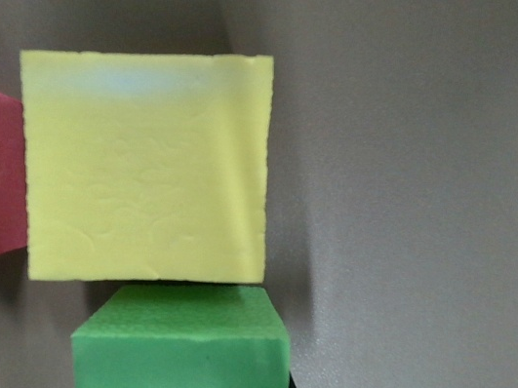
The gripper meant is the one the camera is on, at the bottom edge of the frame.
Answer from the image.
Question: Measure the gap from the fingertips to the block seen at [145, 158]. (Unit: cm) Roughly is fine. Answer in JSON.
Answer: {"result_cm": 11}

